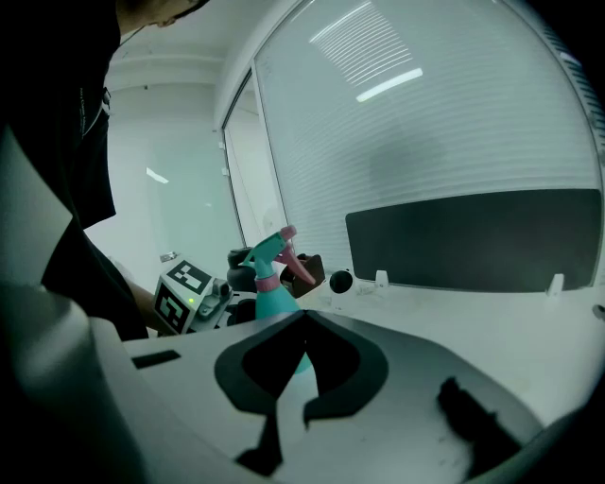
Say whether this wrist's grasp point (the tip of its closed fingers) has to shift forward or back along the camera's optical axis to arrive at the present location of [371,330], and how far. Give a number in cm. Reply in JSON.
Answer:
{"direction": "back", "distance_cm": 3.9}

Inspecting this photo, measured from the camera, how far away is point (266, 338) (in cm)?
6.3

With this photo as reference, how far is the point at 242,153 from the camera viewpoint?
61.90 inches

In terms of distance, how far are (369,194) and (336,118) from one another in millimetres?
319

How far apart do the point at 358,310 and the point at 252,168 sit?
6.227 feet

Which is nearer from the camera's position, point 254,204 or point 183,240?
point 183,240

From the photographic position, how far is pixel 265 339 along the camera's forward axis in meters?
0.06

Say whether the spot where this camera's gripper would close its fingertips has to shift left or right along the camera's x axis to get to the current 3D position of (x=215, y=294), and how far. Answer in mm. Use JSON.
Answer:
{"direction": "left", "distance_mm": 123}

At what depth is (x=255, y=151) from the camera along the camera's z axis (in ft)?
5.40

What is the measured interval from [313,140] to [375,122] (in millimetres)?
269

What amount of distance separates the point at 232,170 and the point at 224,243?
0.92 metres

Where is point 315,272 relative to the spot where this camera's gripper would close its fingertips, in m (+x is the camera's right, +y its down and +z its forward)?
(0.055, 0.071, 0.442)

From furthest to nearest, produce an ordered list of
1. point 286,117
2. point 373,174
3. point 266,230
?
point 266,230, point 286,117, point 373,174

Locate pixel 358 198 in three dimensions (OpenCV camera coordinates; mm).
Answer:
(195, -151, 471)

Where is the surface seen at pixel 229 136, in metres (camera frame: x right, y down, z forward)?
(-0.941, -1.334, 1.464)

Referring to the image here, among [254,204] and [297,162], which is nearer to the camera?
[297,162]

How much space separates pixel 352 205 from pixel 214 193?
1.65 metres

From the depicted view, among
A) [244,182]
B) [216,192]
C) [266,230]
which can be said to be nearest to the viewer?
[216,192]

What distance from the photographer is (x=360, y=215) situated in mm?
429

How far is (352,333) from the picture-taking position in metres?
0.07

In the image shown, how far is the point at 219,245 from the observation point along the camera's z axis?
1582mm

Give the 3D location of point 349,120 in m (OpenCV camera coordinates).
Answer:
(0.163, -0.426, 0.403)

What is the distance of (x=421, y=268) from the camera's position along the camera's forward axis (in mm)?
330

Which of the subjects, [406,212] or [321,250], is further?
[321,250]

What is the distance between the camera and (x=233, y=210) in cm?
164.2

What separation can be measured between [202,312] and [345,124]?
64.3 centimetres

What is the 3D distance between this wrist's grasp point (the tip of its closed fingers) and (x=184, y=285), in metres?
0.14
